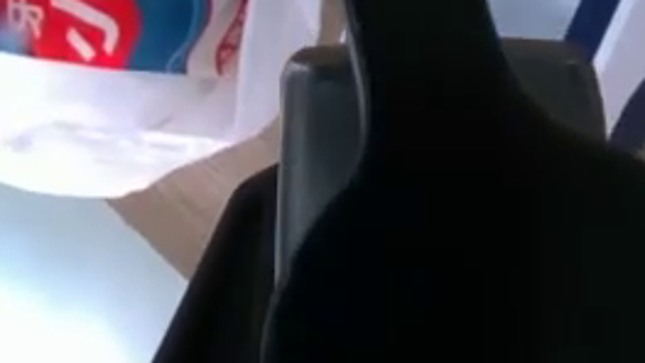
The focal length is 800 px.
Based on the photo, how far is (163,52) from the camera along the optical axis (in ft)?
1.12

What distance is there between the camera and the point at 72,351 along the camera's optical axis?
1.71 meters

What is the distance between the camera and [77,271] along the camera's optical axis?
5.647 ft

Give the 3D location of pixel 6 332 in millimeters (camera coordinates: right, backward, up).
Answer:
(-734, -1878, -352)

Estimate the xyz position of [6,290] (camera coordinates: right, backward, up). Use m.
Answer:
(-0.735, -1.889, -0.255)

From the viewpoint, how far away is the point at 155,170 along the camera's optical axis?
358 mm

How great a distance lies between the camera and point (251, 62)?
30.3cm

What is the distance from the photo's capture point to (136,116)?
34.9 centimetres

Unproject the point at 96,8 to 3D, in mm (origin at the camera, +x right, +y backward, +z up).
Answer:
(-85, -314, 66)

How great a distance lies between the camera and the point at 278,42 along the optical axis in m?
0.30

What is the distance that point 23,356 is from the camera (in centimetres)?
182.9

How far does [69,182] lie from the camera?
0.37 m
